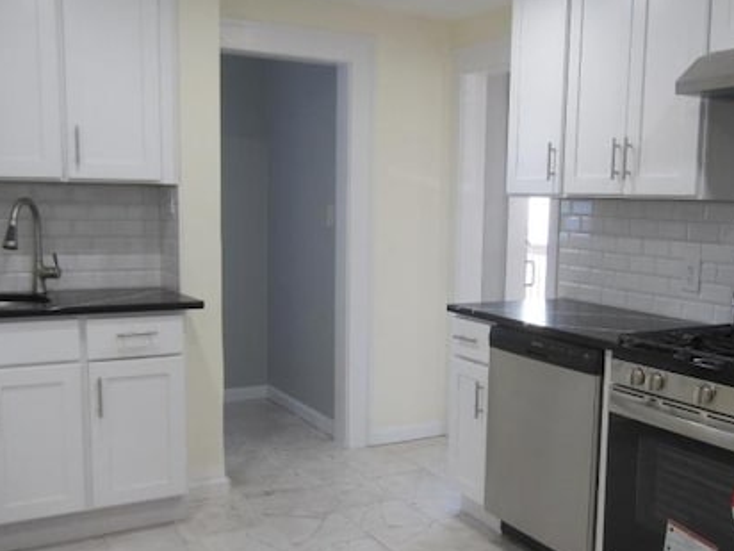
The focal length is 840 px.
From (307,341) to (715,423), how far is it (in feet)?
10.7

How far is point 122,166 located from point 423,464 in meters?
2.10

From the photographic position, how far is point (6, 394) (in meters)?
3.30

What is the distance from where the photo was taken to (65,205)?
3.93 m

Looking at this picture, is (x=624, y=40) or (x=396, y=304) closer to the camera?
(x=624, y=40)

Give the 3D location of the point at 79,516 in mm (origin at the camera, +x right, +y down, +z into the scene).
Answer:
(-1166, 982, 3497)

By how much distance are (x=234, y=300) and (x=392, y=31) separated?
7.02ft

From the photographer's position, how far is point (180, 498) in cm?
368

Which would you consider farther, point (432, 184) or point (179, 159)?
point (432, 184)

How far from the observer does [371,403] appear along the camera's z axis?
4711 mm

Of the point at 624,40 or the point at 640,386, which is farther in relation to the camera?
the point at 624,40

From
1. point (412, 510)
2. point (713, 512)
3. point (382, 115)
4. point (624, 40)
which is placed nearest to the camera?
point (713, 512)

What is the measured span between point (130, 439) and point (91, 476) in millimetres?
204

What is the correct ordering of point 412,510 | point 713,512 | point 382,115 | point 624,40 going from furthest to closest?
point 382,115
point 412,510
point 624,40
point 713,512

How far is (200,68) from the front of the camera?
3805 mm

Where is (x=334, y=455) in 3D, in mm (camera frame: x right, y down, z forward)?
(-176, 980, 4552)

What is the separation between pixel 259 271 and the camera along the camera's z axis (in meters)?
5.77

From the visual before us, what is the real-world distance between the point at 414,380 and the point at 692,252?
2068 mm

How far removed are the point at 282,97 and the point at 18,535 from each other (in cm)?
307

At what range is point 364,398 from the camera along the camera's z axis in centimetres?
468

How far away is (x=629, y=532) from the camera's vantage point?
2.61 m

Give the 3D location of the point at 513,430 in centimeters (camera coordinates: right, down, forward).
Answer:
(57, 60, 317)

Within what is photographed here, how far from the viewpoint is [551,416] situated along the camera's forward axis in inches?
117
